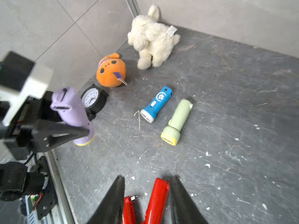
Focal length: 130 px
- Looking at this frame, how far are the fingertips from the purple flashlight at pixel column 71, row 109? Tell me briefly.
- Around 15.7 cm to the purple flashlight at pixel column 71, row 109.
